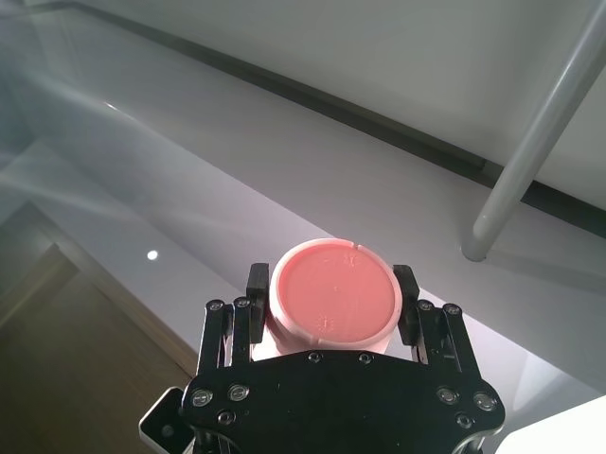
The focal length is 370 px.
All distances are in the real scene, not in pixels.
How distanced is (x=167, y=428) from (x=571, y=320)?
67.4cm

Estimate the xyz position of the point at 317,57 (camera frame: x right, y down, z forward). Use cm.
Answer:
(3.2, -45.4, 96.8)

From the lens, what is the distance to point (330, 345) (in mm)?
138

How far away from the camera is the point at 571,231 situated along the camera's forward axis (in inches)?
31.55

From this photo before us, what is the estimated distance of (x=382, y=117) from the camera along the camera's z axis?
1.01 m

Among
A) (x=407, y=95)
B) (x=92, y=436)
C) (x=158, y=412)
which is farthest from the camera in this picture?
(x=92, y=436)

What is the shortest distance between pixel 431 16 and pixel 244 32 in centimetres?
57.7

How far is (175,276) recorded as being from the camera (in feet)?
4.43

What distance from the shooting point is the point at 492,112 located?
0.77 m

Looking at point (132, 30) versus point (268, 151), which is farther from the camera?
point (132, 30)

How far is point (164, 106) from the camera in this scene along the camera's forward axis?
1.07 m

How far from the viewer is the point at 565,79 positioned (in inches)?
19.09

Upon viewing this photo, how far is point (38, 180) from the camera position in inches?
67.31

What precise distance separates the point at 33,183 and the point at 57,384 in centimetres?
98.2

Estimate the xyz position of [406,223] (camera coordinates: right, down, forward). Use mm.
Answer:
(214, -16, 789)

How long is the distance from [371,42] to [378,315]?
0.84 metres

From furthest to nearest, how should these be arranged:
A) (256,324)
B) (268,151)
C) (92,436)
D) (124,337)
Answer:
(124,337), (92,436), (268,151), (256,324)

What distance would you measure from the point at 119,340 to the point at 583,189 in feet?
4.54

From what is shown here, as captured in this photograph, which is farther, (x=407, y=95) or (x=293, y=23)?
(x=293, y=23)

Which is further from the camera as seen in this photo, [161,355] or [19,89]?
[19,89]

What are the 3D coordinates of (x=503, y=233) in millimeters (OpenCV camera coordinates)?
(419, 4, 786)

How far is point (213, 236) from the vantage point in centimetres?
115.2

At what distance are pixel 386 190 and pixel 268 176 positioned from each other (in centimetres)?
27.7
